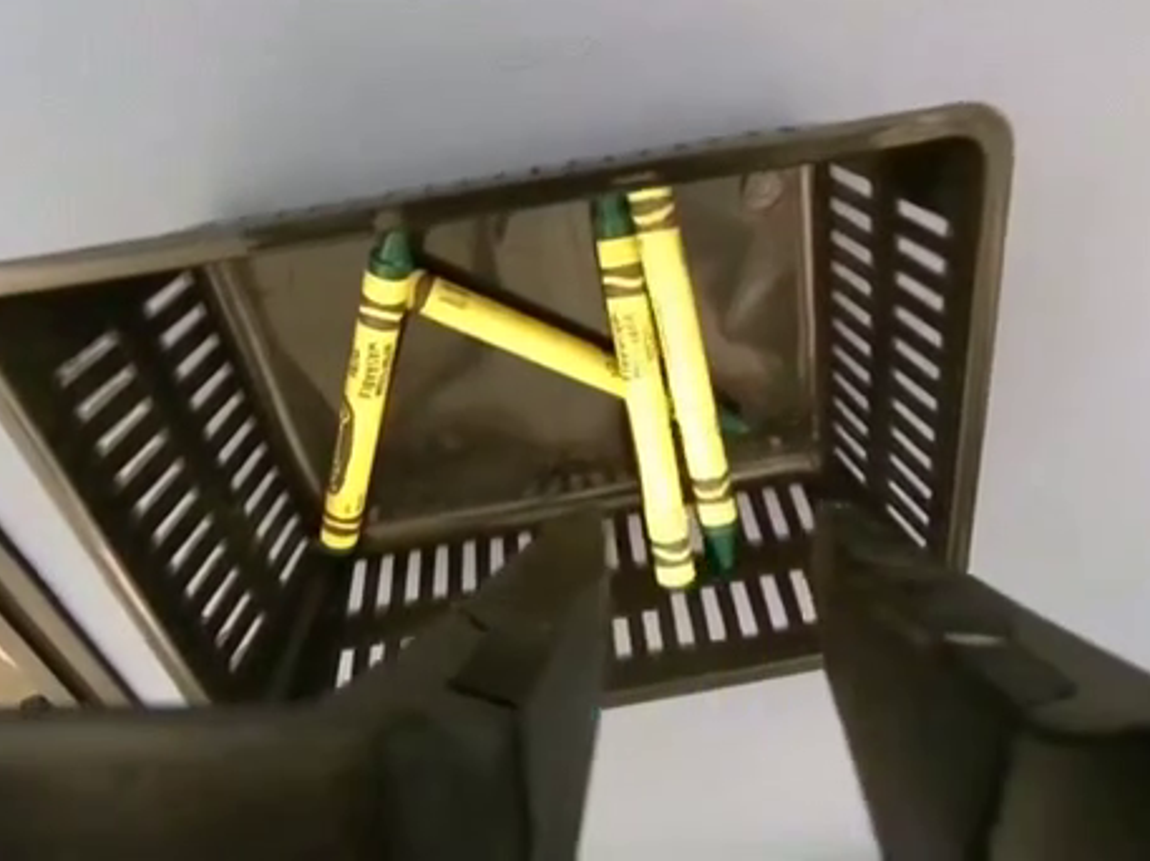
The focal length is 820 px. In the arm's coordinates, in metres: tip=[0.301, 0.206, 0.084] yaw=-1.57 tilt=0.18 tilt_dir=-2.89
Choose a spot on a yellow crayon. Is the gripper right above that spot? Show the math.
Yellow crayon: pixel (668, 278)
Where the gripper would land: (675, 330)
Offset right in the image ≈ -0.001 m
Offset up in the image ≈ 0.010 m
Image right, in the arm's axes = (cos(yaw), sin(yaw)) = (cos(-1.57), sin(-1.57)) = (0.001, -1.000)
Image up, in the arm's axes = (-sin(yaw), cos(yaw)) = (1.000, 0.001)
Move = offset right · image right + offset up · image up = -0.001 · (0.001, -1.000) + 0.010 · (1.000, 0.001) = (0.010, 0.001) m
Target = tip + move = (0.301, 0.206) + (0.010, 0.001) = (0.311, 0.207) m
Distance to move = √(0.010² + 0.001²) = 0.010 m
Lined up (within 0.02 m)? 0.010 < 0.02, so yes
